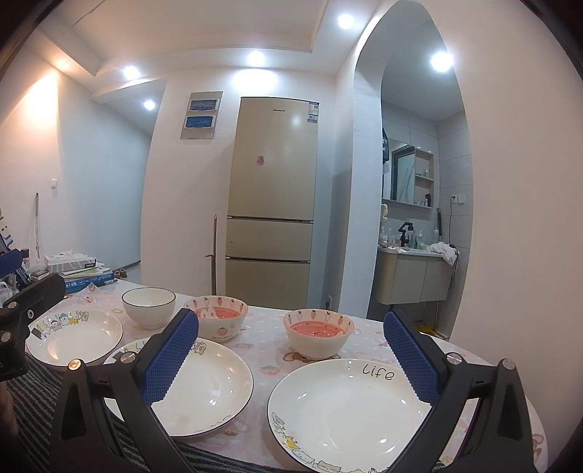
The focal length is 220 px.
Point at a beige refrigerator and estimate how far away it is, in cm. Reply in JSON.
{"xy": [270, 219], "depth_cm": 130.8}
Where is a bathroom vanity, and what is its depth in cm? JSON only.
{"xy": [415, 275], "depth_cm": 152.3}
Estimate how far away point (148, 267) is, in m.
1.722
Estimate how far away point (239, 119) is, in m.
1.224
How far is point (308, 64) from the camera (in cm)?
157.0
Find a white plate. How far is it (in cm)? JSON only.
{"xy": [347, 416], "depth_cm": 20.5}
